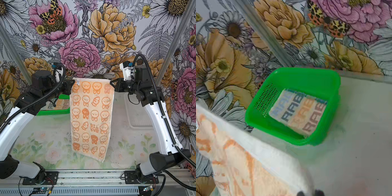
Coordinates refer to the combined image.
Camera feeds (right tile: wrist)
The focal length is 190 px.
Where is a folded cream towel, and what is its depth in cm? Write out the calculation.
Pixel: (298, 113)
Edge pixels: (288, 127), (306, 94)
Span in pixels = sqrt((306 - 288)^2 + (127 - 94)^2) = 38 px
True span: about 13.3 cm
Distance from the camera = focal length * true span / span in pixels = 190 * 13.3 / 38 = 66.5 cm
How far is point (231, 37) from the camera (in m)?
0.775
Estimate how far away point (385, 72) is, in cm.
66.8
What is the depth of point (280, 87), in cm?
86.0
